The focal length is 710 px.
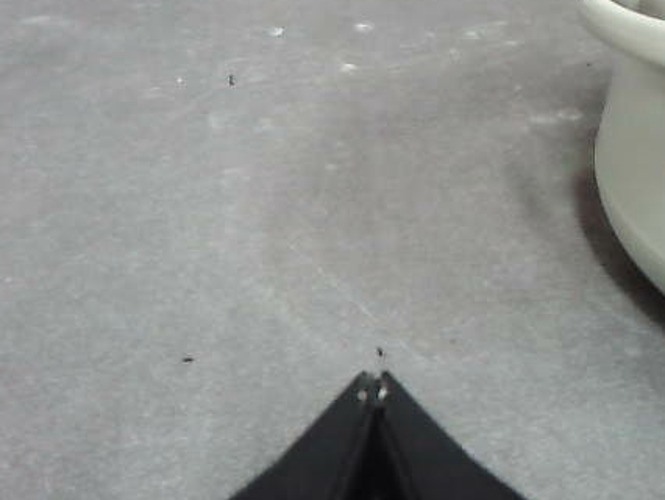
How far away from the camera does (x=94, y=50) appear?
0.499m

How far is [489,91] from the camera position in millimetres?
429

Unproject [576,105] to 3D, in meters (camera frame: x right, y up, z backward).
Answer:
(0.143, 0.085, -0.409)

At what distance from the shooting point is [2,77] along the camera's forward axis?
1.534 feet

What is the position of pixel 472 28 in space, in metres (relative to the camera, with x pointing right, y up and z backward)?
(0.101, 0.160, -0.509)

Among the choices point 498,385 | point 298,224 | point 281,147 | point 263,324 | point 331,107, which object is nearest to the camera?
point 498,385

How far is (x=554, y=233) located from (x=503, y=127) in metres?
0.099

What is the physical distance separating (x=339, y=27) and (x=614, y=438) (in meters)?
0.378

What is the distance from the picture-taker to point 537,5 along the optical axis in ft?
1.782

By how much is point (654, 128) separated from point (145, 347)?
19.9 centimetres

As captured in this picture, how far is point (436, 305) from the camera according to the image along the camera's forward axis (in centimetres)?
28.1

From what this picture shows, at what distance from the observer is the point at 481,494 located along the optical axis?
0.085 meters

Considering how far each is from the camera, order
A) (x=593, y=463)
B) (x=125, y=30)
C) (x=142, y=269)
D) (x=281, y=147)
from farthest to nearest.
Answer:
(x=125, y=30), (x=281, y=147), (x=142, y=269), (x=593, y=463)

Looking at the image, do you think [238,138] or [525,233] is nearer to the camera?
[525,233]

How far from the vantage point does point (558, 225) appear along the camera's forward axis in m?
0.319

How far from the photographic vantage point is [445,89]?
1.420 ft

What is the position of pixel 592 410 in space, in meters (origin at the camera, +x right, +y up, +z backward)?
(0.088, -0.055, -0.237)

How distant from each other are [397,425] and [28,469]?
0.169 metres

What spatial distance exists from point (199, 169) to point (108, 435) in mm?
166

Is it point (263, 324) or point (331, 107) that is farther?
point (331, 107)

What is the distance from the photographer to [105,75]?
0.464m

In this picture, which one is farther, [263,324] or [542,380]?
[263,324]
